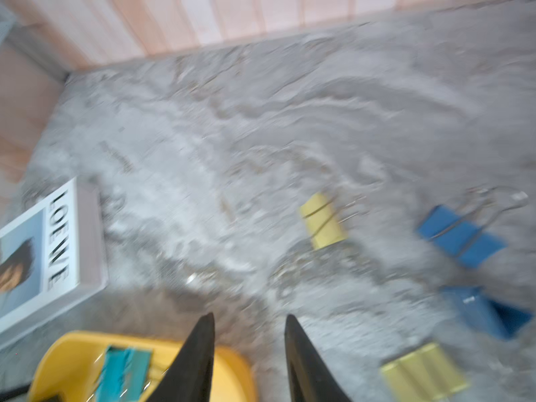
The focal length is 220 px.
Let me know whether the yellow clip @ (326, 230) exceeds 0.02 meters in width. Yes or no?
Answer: Yes.
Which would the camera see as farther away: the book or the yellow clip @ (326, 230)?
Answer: book
